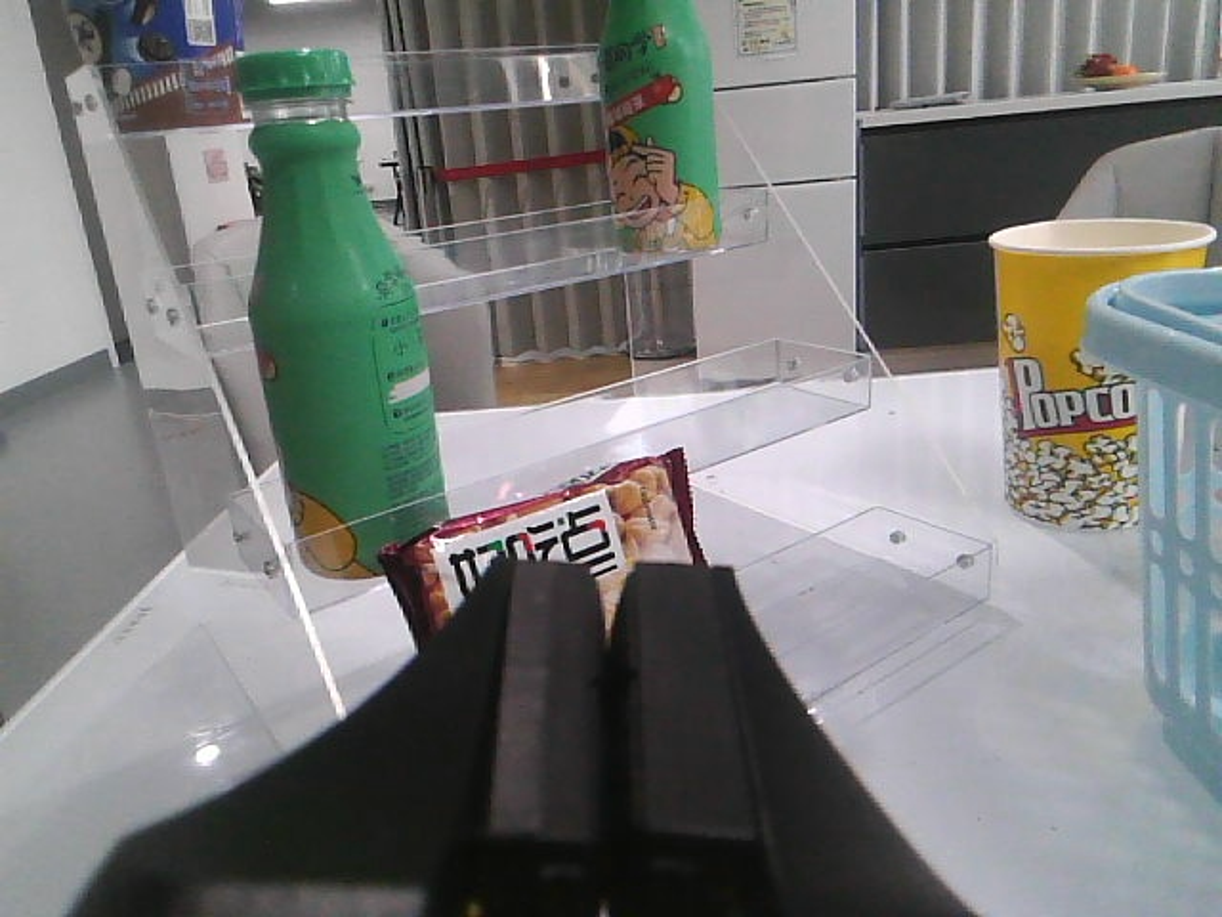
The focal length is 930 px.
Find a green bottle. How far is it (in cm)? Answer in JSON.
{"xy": [337, 329], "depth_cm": 35.7}
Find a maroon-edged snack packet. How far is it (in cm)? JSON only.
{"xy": [617, 516], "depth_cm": 39.6}
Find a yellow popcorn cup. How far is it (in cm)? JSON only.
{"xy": [1066, 409], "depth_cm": 55.9}
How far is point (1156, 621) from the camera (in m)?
0.389
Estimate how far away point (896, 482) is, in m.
0.687
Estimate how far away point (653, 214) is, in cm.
53.7
